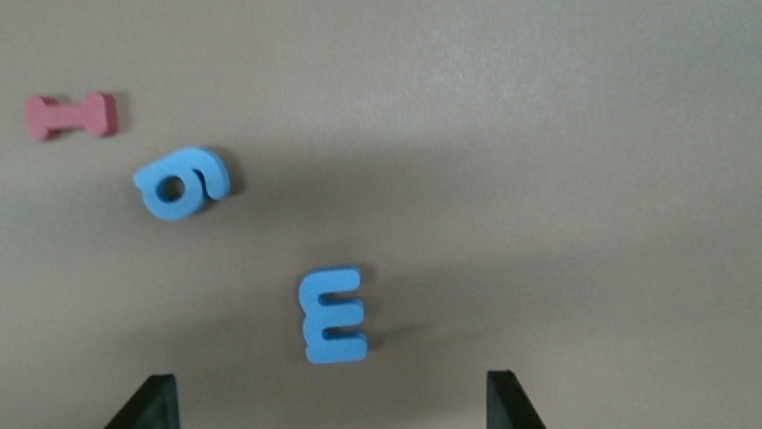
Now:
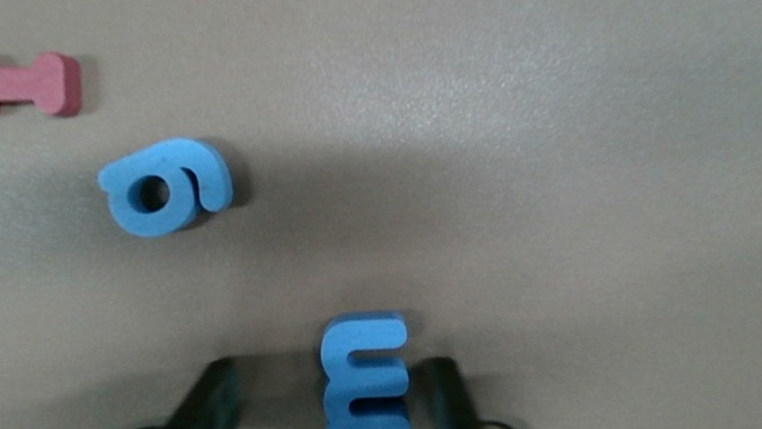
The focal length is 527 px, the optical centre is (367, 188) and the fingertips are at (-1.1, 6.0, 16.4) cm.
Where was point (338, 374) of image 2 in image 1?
[312, 311]
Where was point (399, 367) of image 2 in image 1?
[356, 304]
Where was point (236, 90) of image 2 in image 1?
[228, 110]
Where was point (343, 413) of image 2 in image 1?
[317, 338]
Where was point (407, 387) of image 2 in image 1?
[362, 318]
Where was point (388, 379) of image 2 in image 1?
[348, 313]
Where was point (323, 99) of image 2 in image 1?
[292, 113]
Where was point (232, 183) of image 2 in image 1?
[229, 179]
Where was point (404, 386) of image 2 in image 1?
[360, 317]
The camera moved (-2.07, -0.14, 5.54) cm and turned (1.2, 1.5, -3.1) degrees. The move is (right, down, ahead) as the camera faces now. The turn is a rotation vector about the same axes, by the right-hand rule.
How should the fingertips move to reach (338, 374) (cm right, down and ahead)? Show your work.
In image 1: (312, 311)
Lens distortion: small
Corrected for the turn = (312, 311) rotated by (-1.2, -1.5, 3.1) degrees = (291, 320)
Disparity in y = 320 - 374 = -54 px
Pixels from centre = 320 - 188 = 132 px
Depth = (focal length * move down - pixels from centre * move ahead) / disparity = (527 * (-0.14) - 132 * 5.54) / (-54) = (-73.78 - 731.28) / (-54) = -805.06 / (-54) = 14.9 cm
Right of the camera = (x - centre x) * depth / focal length = (338 - 367) * 14.9 / 527 = -0.8 cm
Down from the camera = (y - centre y) * depth / focal length = (374 - 188) * 14.9 / 527 = 5.3 cm
From the fingertips = (right, down, depth) - fingertips = (-0.8, 5.3, 14.9) - (-1.1, 6.0, 16.4) = (0.3, -0.7, -1.5) cm
Between the fingers? yes
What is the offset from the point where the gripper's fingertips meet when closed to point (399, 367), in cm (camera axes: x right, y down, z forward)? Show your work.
In image 1: (356, 304)
Lens distortion: small
Corrected for the turn = (356, 304) rotated by (-1.2, -1.5, 3.1) degrees = (336, 315)
Disparity in x = 336 - 399 = -63 px
Pixels from centre = 336 - 367 = -31 px
Depth = (focal length * move right - pixels from centre * move ahead) / disparity = (527 * (-2.07) - (-31) * 5.54) / (-63) = (-1090.89 - (-171.74)) / (-63) = -919.15 / (-63) = 14.6 cm
Right of the camera = (x - centre x) * depth / focal length = (399 - 367) * 14.6 / 527 = 0.9 cm
Down from the camera = (y - centre y) * depth / focal length = (367 - 188) * 14.6 / 527 = 5.0 cm
From the fingertips = (right, down, depth) - fingertips = (0.9, 5.0, 14.6) - (-1.1, 6.0, 16.4) = (2.0, -1.0, -1.8) cm
Between the fingers? maybe
